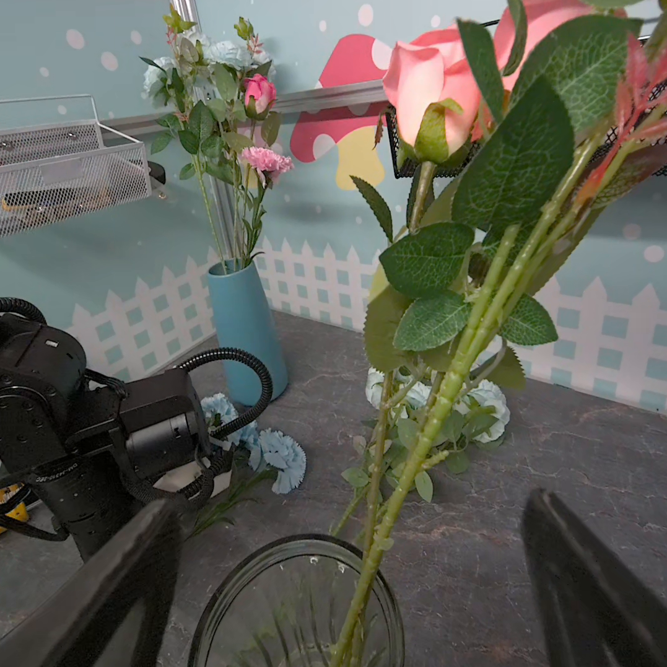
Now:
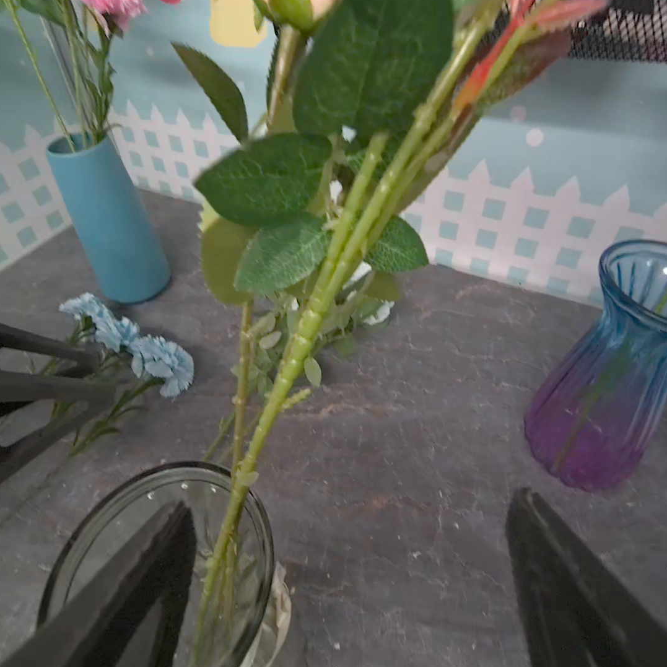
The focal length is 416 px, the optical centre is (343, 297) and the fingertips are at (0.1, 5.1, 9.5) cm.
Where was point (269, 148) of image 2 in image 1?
[430, 234]
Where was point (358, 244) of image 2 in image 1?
[495, 314]
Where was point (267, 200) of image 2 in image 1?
[423, 276]
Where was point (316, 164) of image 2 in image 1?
[461, 250]
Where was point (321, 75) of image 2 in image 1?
[475, 180]
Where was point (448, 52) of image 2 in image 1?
[570, 162]
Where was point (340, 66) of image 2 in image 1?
[489, 174]
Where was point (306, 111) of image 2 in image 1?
[461, 207]
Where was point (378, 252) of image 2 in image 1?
[510, 326]
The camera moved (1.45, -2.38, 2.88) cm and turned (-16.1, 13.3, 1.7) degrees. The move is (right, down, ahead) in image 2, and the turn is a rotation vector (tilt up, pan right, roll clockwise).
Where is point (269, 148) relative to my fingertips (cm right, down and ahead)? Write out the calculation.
In image 1: (430, 234)
Lens distortion: small
Without the rotation = (430, 234) rotated by (16.1, -13.3, -1.7) degrees = (331, 107)
Parallax in x = 331 - 269 = 62 px
Pixels from centre = 331 - 343 = -12 px
Depth = (focal length · move right - pixels from centre · move ahead) / parallax = (416 · 1.45 - (-12) · 2.88) / 62 = (603.2 - (-34.56)) / 62 = 637.76 / 62 = 10.3 cm
Right of the camera ≈ -1.8 cm
Down from the camera ≈ -3.4 cm
Offset = (right, down, depth) - fingertips = (-1.8, -3.4, 10.3) - (0.1, 5.1, 9.5) = (-1.9, -8.5, 0.8) cm
Between the fingers? no
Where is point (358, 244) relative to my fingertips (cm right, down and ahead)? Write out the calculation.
In image 1: (495, 314)
Lens distortion: small, but non-square pixels can throw off triangulation
Depth by eye ≈ 13.0 cm
Right of the camera ≈ 0.5 cm
Down from the camera ≈ -1.5 cm
Offset = (right, down, depth) - fingertips = (0.5, -1.5, 13.0) - (0.1, 5.1, 9.5) = (0.4, -6.6, 3.5) cm
Between the fingers? no
